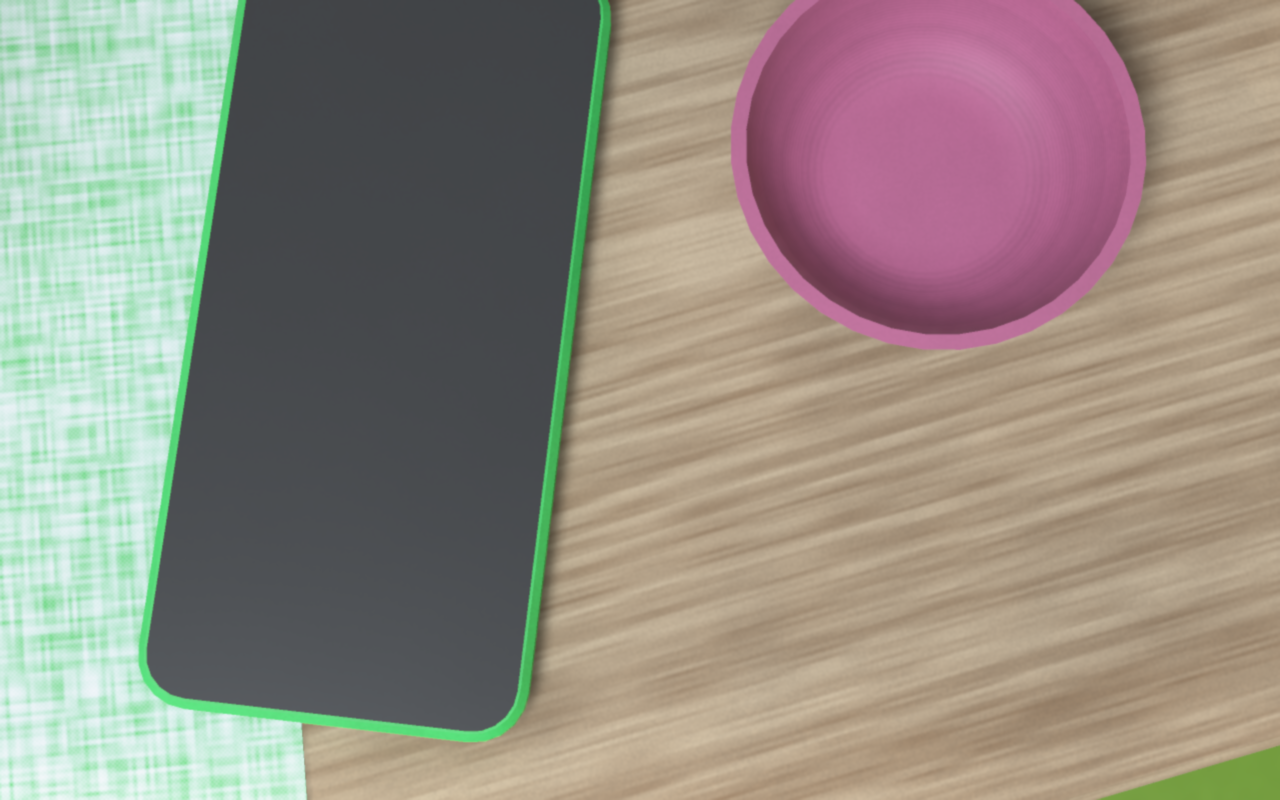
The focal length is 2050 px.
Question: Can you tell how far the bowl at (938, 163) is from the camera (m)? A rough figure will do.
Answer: 0.42

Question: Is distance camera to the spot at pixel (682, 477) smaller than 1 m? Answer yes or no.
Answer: yes

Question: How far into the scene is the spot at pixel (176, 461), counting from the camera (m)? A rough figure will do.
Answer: 0.40

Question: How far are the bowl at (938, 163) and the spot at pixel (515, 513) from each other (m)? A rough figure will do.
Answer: 0.11

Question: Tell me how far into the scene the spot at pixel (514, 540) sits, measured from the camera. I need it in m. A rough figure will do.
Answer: 0.40

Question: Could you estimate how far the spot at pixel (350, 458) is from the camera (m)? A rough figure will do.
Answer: 0.40

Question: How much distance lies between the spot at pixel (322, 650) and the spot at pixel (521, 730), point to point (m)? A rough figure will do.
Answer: 0.04

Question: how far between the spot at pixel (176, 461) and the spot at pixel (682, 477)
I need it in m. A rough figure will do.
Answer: 0.10

